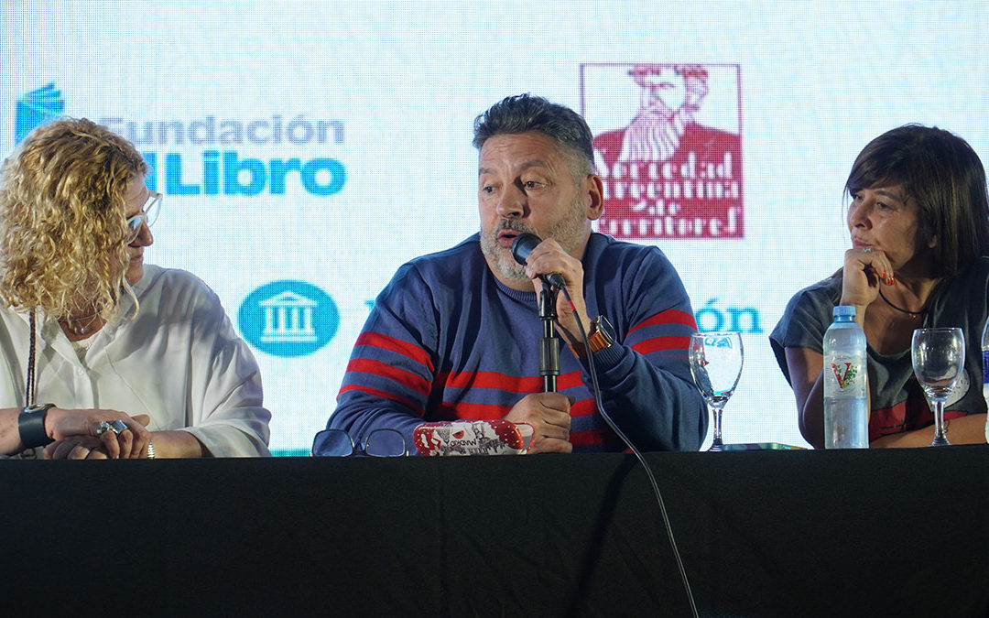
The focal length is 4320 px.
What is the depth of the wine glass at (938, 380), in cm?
615.6
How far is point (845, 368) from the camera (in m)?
6.191
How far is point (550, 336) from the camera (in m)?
6.184
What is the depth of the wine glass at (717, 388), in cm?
618.7
